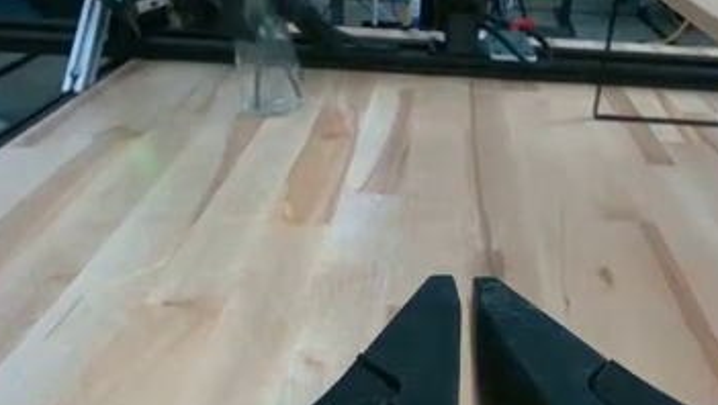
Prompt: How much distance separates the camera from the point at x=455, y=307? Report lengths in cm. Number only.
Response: 9.1

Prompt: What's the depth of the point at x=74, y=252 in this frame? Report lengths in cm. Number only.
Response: 41.9

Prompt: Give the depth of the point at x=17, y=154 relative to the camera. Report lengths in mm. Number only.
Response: 538

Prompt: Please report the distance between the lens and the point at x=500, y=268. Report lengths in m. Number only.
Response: 0.404

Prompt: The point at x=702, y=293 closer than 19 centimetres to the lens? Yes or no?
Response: no

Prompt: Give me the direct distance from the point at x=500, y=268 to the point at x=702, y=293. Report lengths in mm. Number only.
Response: 121

